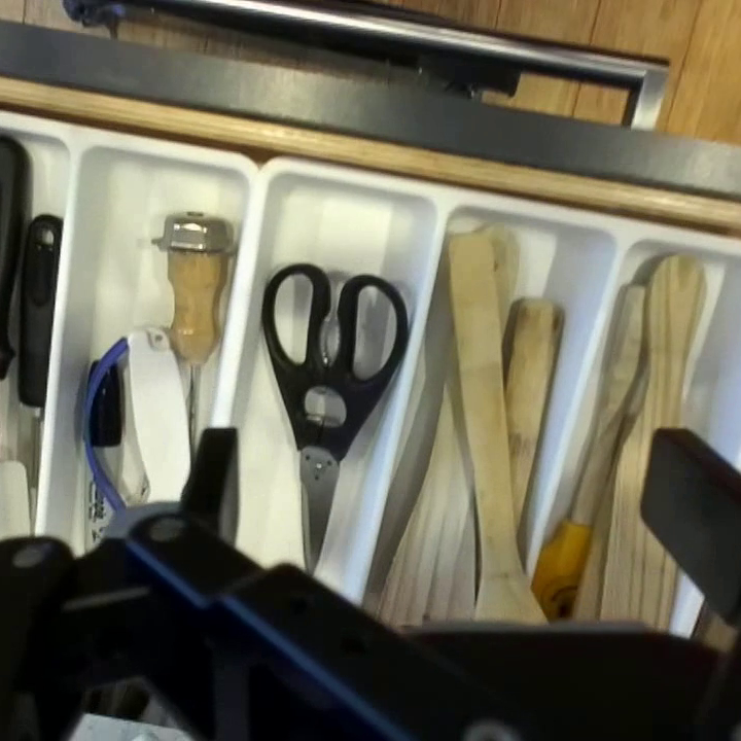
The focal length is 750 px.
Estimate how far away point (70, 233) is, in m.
0.396
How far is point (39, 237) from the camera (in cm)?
42.1
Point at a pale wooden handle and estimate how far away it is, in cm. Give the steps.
Pixel: (196, 269)
Edge pixels: (190, 362), (198, 252)
Size in the image = √((198 − 190)² + (362 − 252)²) = 110 px
Actual size ≈ 6.3 cm
Depth = focal length × actual size / size in the image = 750 × 6.3 / 110 = 43.0 cm
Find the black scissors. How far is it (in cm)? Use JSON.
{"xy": [324, 435], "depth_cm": 43.7}
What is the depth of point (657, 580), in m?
0.418
